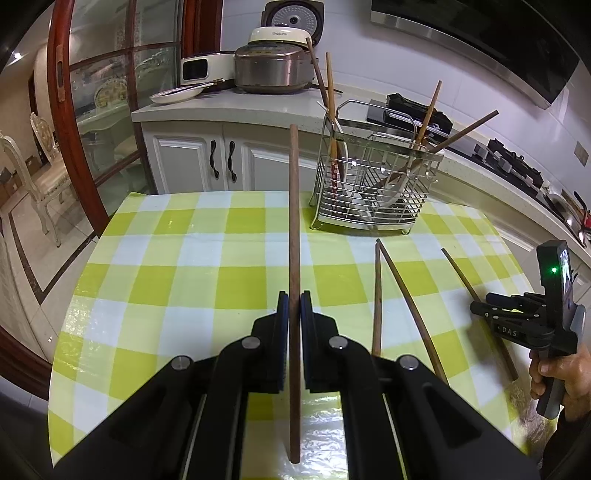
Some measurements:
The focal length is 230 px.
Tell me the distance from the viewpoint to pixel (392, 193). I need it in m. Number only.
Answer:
0.278
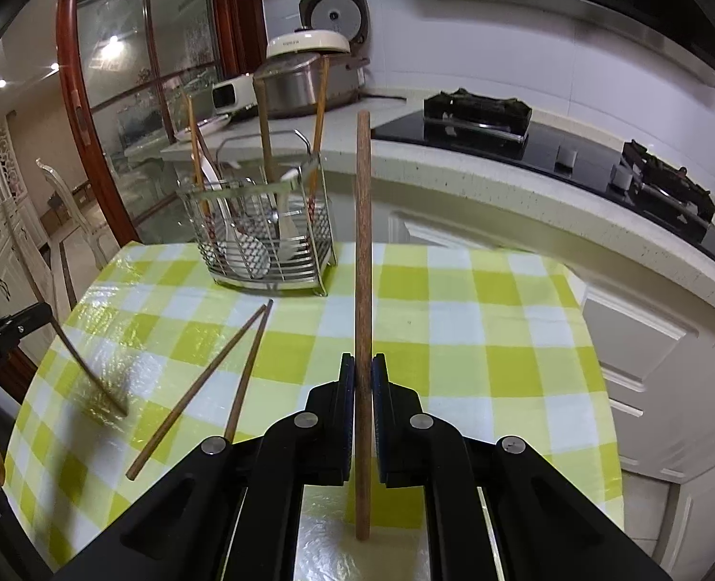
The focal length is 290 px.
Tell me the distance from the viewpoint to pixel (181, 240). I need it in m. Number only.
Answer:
1.149
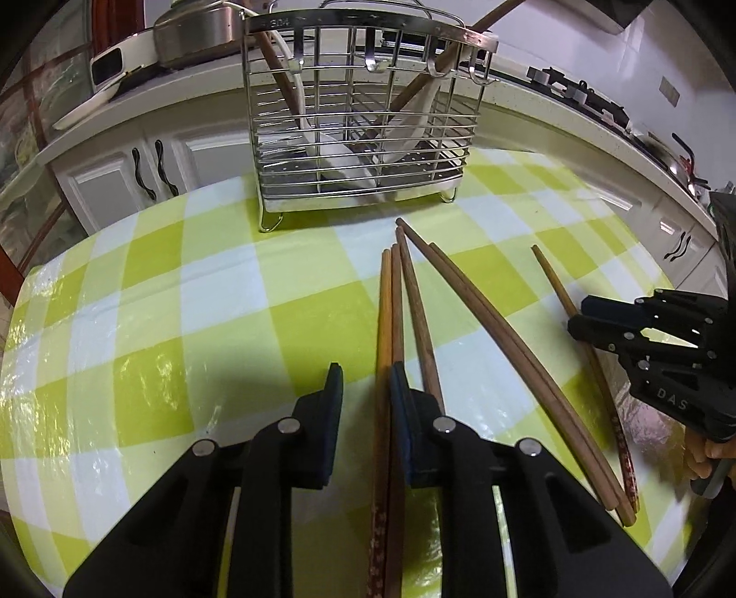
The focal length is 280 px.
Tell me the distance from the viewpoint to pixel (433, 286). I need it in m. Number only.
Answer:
0.173
